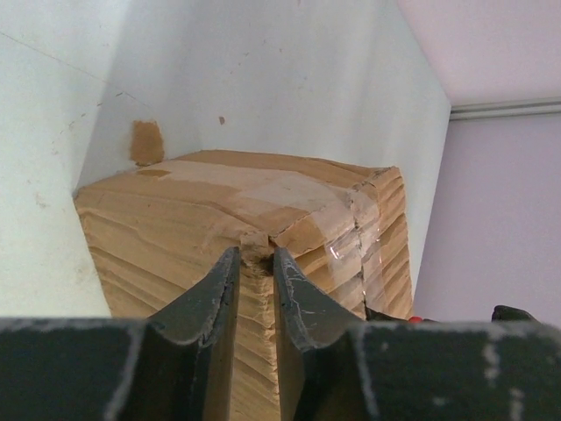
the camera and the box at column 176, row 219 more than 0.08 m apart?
yes
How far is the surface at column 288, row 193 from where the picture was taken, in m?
about 0.194 m
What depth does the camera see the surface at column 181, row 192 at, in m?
about 0.208 m
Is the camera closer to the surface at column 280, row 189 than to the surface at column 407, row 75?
yes
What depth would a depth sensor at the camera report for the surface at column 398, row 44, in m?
about 0.676 m
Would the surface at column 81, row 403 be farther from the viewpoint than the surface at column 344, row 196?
no
